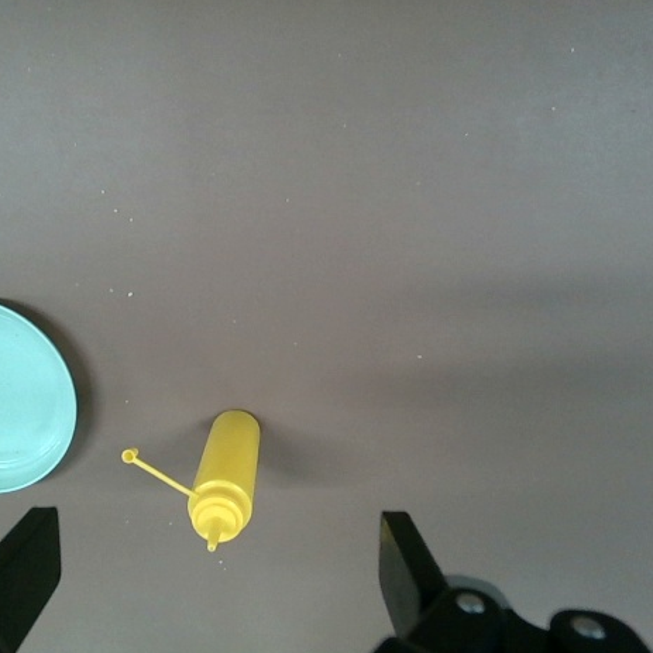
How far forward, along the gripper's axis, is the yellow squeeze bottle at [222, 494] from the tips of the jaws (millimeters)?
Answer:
220 mm.
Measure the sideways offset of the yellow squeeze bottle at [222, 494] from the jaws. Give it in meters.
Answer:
0.016 m left.
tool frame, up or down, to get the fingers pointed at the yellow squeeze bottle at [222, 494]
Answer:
Down.
